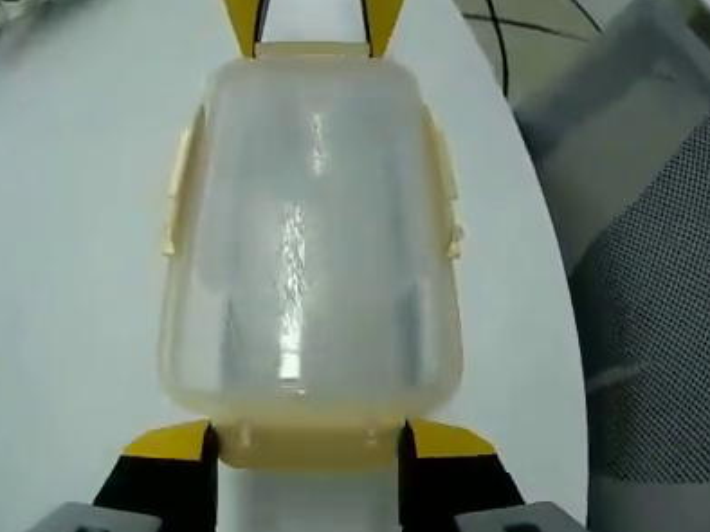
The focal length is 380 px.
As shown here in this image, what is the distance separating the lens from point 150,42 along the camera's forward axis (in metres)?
0.33

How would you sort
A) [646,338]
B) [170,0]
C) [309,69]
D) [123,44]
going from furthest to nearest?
[170,0], [123,44], [646,338], [309,69]

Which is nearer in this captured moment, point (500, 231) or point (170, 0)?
point (500, 231)

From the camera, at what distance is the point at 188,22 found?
34.2 centimetres

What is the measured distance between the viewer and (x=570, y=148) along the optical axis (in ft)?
0.90

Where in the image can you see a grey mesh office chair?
(694, 278)

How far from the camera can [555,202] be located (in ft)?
0.96

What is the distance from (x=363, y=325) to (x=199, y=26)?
0.37 m

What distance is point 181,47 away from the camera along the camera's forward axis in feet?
1.05

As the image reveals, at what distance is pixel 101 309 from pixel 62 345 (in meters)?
0.04

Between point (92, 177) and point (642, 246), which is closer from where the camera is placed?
point (642, 246)

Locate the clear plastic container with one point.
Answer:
(307, 242)

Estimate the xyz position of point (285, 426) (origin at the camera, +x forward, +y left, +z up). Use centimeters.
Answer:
(10.9, 2.1, -5.0)

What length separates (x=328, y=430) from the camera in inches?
4.37

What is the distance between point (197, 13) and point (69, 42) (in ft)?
0.66

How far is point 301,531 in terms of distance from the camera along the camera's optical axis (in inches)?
6.75

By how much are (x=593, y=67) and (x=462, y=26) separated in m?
0.18

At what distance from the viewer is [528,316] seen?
22.8 cm

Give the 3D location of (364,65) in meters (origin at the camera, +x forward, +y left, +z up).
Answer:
(0.189, -0.007, 0.109)
